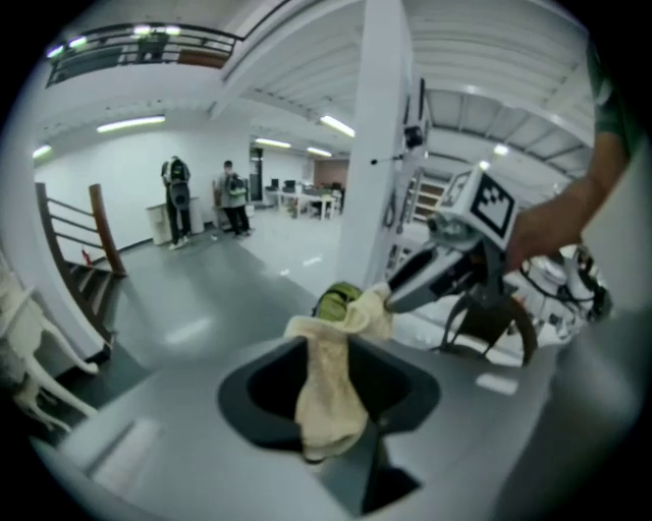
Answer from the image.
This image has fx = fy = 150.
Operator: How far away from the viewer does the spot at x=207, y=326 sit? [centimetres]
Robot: It's roughly 96.7 centimetres from the lens.
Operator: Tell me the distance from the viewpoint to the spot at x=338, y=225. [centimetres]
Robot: It's roughly 469.8 centimetres from the lens.
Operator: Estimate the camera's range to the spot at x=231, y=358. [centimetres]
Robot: About 77.3 centimetres.
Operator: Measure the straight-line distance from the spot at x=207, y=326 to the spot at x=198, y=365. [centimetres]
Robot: They're about 34.7 centimetres apart.
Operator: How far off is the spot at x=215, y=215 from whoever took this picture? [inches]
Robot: Close to 120.5 inches.
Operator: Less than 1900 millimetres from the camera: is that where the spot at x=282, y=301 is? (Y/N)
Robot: Y
